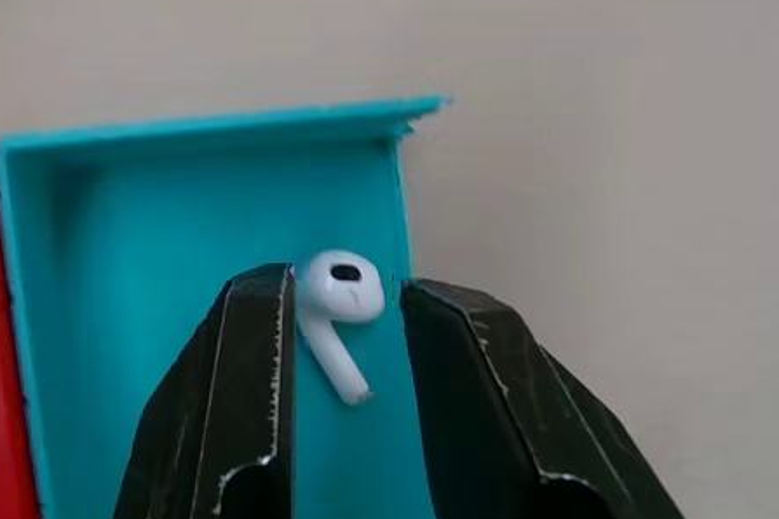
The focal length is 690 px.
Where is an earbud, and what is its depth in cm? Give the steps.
Pixel: (337, 291)
Edges: (336, 393), (342, 249)
Size in pixels = √((342 − 336)² + (393 − 249)²) = 144 px
Physical size ≈ 3.2 cm
Depth = focal length × physical size / size in pixels = 690 × 3.2 / 144 = 15.3 cm
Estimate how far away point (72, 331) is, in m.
0.145
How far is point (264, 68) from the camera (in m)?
0.154
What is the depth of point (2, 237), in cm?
12.7
